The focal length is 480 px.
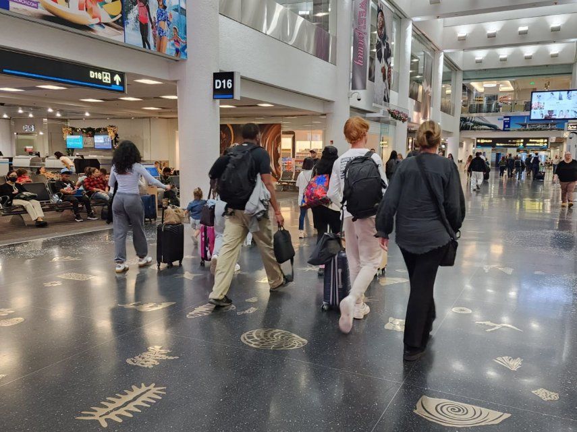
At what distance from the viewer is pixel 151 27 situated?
10273 mm

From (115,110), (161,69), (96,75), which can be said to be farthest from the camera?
(115,110)

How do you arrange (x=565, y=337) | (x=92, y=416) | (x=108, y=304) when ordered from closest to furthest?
(x=92, y=416) → (x=565, y=337) → (x=108, y=304)

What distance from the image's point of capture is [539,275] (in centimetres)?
641

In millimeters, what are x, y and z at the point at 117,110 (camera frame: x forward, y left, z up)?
(20938, 7510, 4660)

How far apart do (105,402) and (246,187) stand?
7.87 feet

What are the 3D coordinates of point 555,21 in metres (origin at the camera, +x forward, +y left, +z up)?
(28.34, -15.87, 11.57)

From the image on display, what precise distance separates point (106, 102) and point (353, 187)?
1583 cm

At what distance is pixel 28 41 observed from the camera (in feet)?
26.7

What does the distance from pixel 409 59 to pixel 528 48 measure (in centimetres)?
1586

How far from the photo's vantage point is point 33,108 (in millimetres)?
22531

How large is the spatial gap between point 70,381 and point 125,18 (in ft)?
27.4

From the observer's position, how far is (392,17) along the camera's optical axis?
23.2 meters

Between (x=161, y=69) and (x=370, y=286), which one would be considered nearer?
(x=370, y=286)

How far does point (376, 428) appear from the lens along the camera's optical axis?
109 inches

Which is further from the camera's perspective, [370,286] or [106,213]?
[106,213]

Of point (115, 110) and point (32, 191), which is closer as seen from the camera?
point (32, 191)

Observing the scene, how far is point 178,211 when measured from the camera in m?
6.80

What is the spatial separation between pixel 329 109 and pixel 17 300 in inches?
610

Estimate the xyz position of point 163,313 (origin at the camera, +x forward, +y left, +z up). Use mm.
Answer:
(4754, 1247, -977)

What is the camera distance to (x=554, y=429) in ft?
9.03

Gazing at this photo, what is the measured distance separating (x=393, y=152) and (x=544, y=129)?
118 feet

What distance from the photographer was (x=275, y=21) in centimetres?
1466
